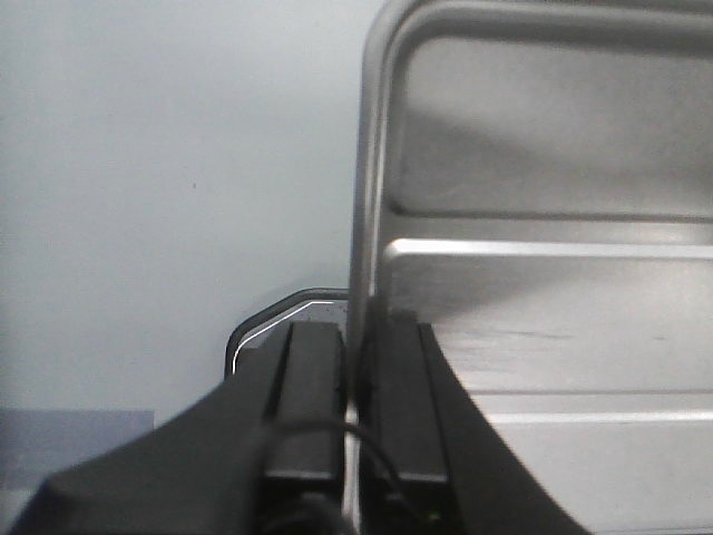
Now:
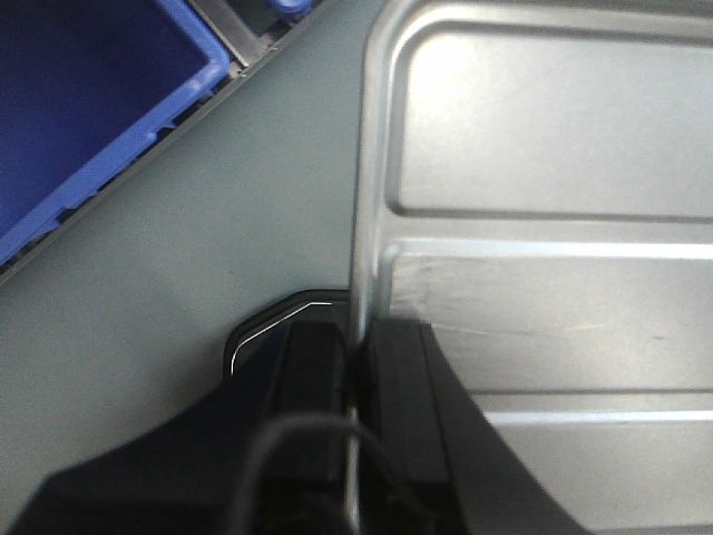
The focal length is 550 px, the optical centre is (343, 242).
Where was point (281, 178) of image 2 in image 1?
[280, 179]
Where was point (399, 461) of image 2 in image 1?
on the gripper
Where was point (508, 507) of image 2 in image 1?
on the gripper
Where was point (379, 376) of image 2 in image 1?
on the gripper
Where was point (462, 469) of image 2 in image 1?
on the gripper
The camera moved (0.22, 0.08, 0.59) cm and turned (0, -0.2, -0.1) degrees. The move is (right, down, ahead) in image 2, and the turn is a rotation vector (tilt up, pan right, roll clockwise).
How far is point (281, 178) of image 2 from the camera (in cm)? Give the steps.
Same point in image 1: (280, 179)
Lens distortion: small
With the camera's turn undone = (280, 179) rotated by (0, 0.2, 0.1) degrees = (282, 179)
Shift in x = 282 − 281 = 1 px, too small to triangulate
Estimated depth ≈ 92.1 cm
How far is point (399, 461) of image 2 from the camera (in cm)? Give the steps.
Same point in image 1: it moves with the camera, so can't triangulate
Estimated depth ≈ 7.2 cm
